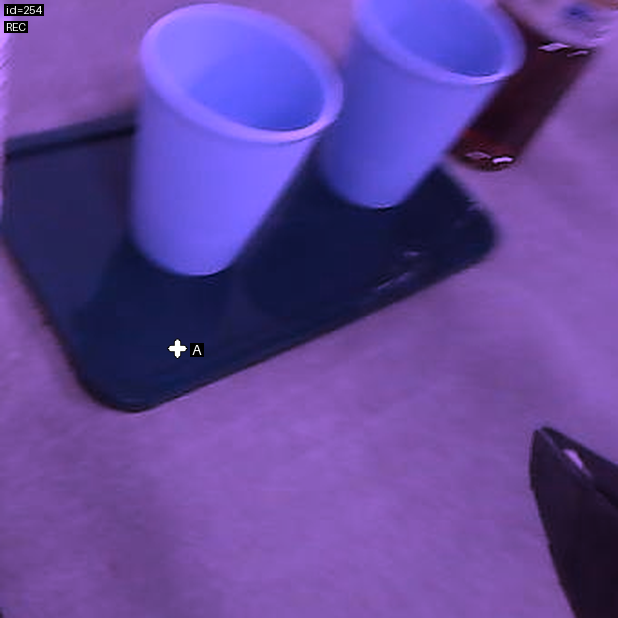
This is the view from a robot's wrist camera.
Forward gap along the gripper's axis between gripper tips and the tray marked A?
The along-axis distance from the fingertips to the tray marked A works out to 0.236 m.
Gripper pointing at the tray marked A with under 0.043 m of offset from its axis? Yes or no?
no
